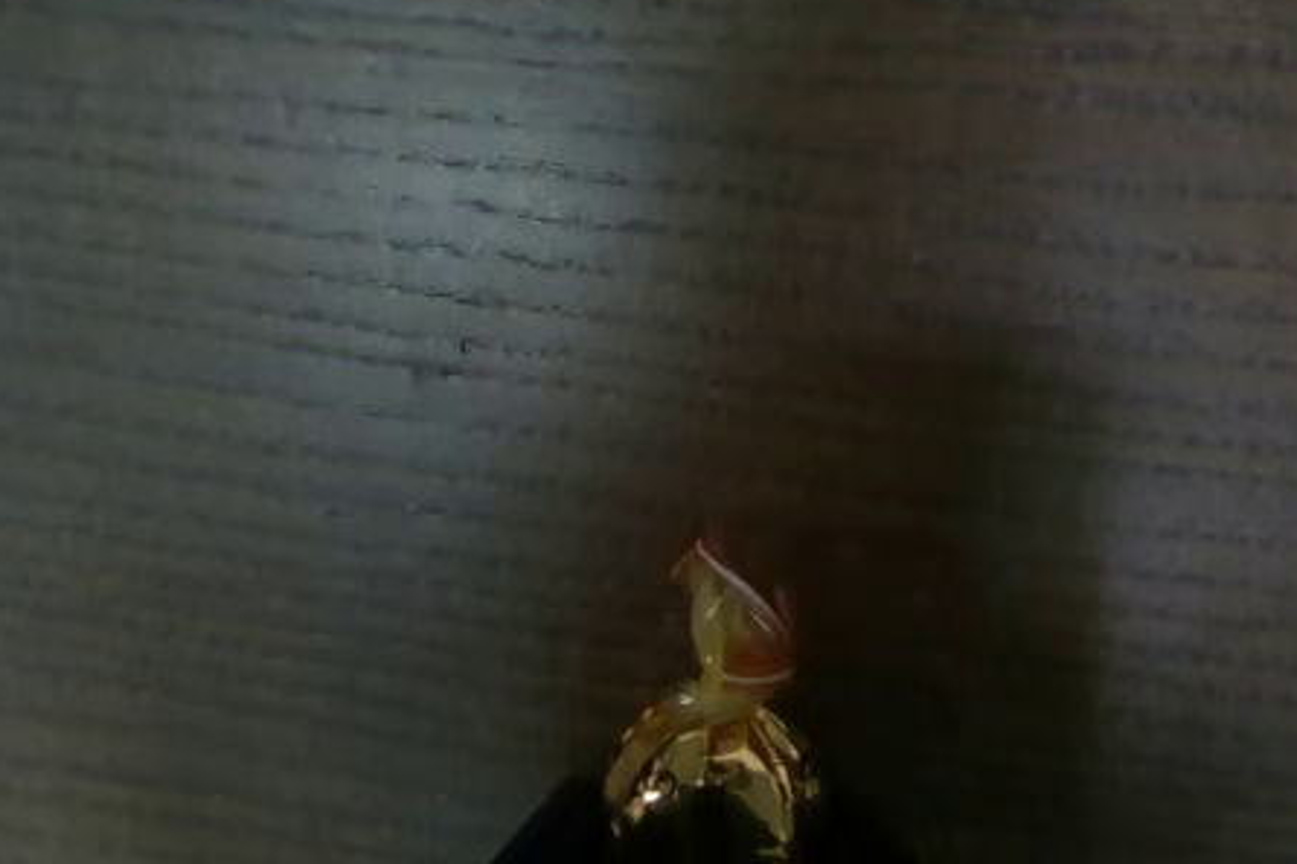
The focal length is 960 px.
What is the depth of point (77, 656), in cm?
9.6
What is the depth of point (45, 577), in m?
0.094
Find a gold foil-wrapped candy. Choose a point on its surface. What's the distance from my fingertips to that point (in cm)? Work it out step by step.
Where the fingertips would meet: pixel (725, 782), depth ≈ 9.9 cm
Gold foil-wrapped candy: pixel (711, 784), depth ≈ 7.6 cm
Ahead = object depth − fingertip depth = 7.6 − 9.9 = -2.3 cm
Right of the fingertips ≈ -0.1 cm
Down from the fingertips ≈ -0.7 cm
Total distance = √(ahead² + right² + down²) = √((-2.3)² + (-0.1)² + (-0.7)²) = 2.4 cm
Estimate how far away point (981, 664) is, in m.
0.091
